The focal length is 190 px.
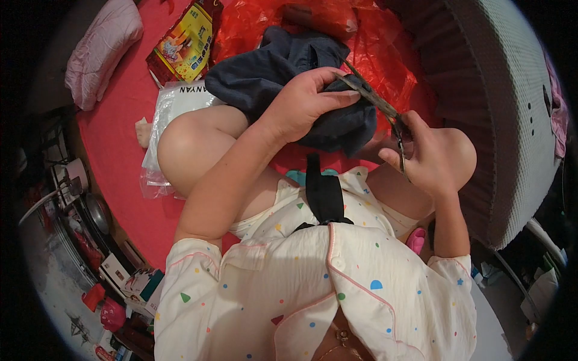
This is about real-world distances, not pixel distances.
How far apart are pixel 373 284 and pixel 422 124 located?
22.7 cm

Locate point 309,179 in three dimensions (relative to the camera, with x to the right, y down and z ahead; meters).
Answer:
(0.024, -0.006, 0.337)

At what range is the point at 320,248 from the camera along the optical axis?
188 mm

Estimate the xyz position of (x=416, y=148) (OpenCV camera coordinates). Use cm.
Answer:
(17.3, -4.9, 22.4)

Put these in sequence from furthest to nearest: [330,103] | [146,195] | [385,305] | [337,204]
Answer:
[146,195], [337,204], [330,103], [385,305]

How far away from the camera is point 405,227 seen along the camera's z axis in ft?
1.234

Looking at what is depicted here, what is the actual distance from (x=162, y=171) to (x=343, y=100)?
0.944ft

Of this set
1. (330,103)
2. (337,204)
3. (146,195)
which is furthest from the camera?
(146,195)

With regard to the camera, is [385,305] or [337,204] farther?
[337,204]

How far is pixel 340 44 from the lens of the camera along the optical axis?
0.508m

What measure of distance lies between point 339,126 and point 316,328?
0.232 m

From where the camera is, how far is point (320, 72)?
20.5 centimetres

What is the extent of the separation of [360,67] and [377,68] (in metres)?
0.071

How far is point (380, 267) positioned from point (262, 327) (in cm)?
14.3

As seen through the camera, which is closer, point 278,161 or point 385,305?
point 385,305

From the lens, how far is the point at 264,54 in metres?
0.350

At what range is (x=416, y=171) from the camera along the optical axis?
225 mm

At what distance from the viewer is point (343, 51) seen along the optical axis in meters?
0.520

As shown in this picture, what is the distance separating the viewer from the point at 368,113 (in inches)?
8.35

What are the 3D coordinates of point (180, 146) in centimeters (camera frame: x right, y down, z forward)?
(-17.2, -5.3, 23.2)

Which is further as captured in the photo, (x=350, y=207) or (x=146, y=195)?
(x=146, y=195)

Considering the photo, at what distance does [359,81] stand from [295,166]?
0.525 meters

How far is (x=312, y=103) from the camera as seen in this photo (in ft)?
0.645
